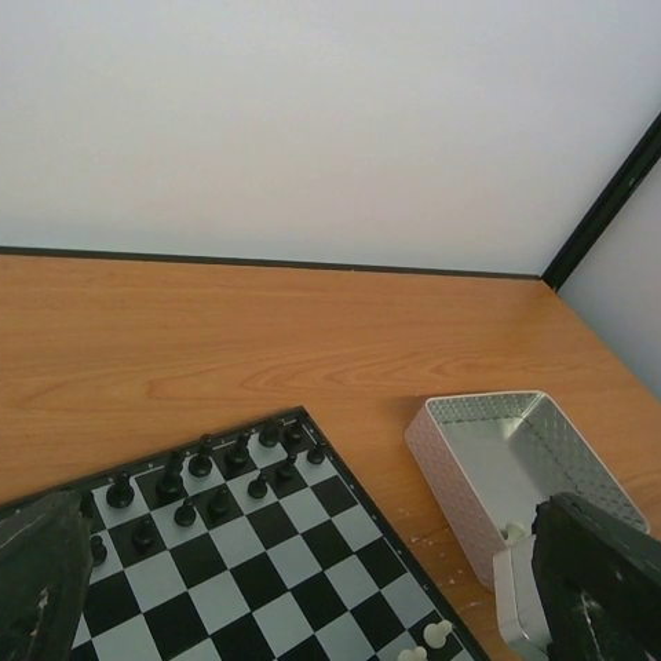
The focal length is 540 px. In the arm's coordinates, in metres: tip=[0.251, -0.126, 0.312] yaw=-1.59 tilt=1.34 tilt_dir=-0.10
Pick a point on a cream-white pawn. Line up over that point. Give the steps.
Cream-white pawn: pixel (437, 634)
Going straight down, the gripper lands: below the image
Error right in the image ≈ 0.179 m
Error up in the image ≈ 0.107 m
Image right, in the arm's axes = (cos(yaw), sin(yaw)) = (cos(-1.59), sin(-1.59)) = (-0.019, -1.000)
Image up, in the arm's axes = (-sin(yaw), cos(yaw)) = (1.000, -0.019)
Move = error right × image right + error up × image up = 0.179 × (-0.019, -1.000) + 0.107 × (1.000, -0.019) = (0.104, -0.181) m
New position = tip + move = (0.251, -0.126) + (0.104, -0.181) = (0.355, -0.307) m
Length of the move = √(0.104² + (-0.181)²) = 0.209 m
Lined up before the move (within 0.02 m)? 0.209 ≥ 0.02, so no
